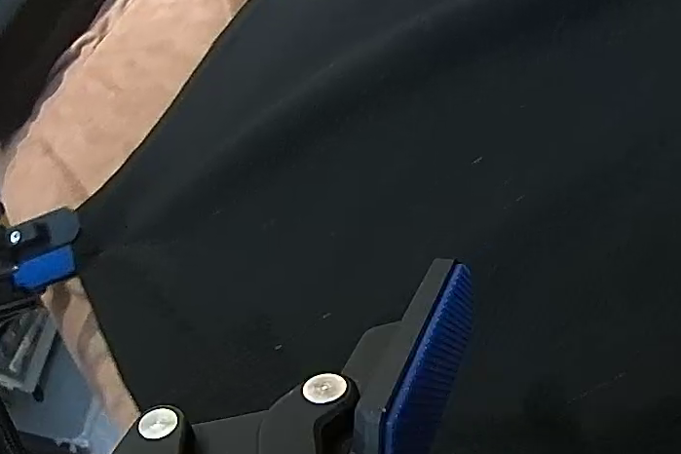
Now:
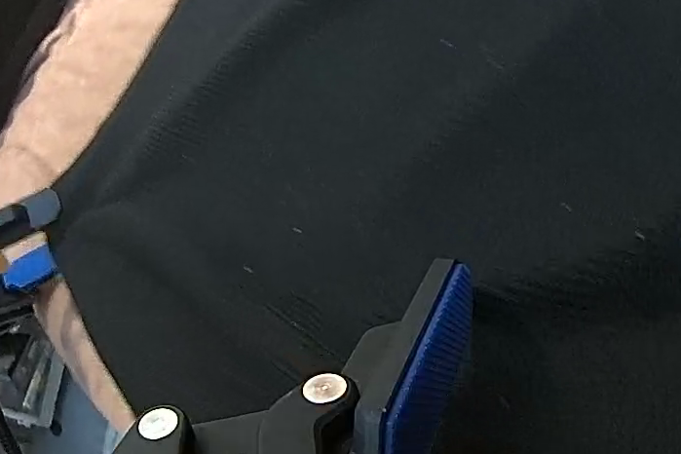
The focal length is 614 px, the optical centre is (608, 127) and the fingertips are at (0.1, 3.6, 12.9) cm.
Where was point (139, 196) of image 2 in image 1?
[167, 244]
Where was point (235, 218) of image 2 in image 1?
[267, 281]
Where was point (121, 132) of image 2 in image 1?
[149, 169]
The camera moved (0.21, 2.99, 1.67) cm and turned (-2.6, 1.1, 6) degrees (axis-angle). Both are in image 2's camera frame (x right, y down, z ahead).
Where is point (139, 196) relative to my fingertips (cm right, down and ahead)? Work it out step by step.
Same point in image 1: (167, 244)
Lens distortion: too large to triangulate
Depth by eye: about 18.3 cm
Right of the camera: about -18.0 cm
Down from the camera: about 2.6 cm
Offset = (right, down, depth) - fingertips = (-18.0, 2.6, 18.3) - (0.1, 3.6, 12.9) = (-18.1, -1.0, 5.4) cm
Is that point where the fingertips would close? no
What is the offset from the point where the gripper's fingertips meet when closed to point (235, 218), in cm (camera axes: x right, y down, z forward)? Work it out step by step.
Same point in image 1: (267, 281)
Lens distortion: too large to triangulate
Depth by eye: about 16.9 cm
Right of the camera: about -12.0 cm
Down from the camera: about 2.9 cm
Offset = (right, down, depth) - fingertips = (-12.0, 2.9, 16.9) - (0.1, 3.6, 12.9) = (-12.1, -0.7, 4.0) cm
Is that point where the fingertips would close? no
